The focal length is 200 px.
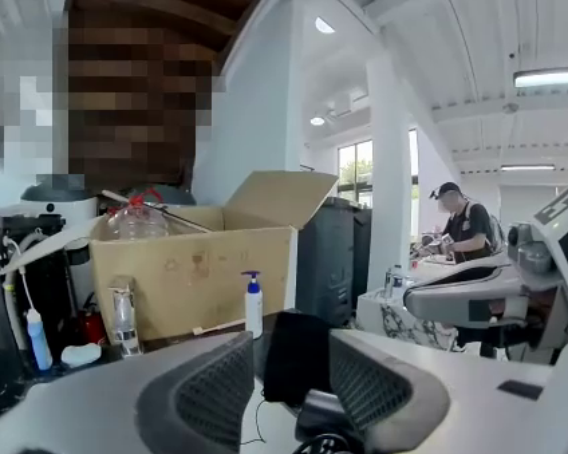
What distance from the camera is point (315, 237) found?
3.708 feet

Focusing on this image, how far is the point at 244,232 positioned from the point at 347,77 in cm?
307.4

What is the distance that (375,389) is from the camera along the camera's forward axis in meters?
0.069

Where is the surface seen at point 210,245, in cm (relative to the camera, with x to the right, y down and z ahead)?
(-17.4, 4.4, 46.8)

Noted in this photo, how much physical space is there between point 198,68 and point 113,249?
5.539 ft

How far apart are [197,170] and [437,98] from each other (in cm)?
320.0

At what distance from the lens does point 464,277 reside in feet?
0.510

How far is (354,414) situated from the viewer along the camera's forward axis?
77 millimetres

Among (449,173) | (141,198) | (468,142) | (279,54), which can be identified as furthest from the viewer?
(449,173)

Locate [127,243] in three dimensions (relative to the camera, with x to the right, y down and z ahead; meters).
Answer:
(-0.327, 0.031, 0.366)

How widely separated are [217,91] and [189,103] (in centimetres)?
34.8

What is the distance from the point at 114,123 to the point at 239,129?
1.223 metres

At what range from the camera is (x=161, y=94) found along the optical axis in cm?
145.4

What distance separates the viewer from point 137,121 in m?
1.517

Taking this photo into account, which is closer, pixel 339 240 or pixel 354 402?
pixel 354 402

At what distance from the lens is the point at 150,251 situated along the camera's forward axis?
39.4 centimetres

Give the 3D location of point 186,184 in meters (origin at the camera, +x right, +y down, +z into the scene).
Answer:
(-1.144, -0.511, 2.250)

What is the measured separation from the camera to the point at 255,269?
0.552m

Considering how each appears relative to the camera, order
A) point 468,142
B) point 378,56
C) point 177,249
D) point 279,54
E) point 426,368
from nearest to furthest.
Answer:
point 426,368 → point 177,249 → point 279,54 → point 378,56 → point 468,142

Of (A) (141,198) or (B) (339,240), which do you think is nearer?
(A) (141,198)

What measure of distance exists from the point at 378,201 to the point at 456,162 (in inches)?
160.76

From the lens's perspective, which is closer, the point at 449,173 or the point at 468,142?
the point at 468,142

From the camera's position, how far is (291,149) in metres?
0.931
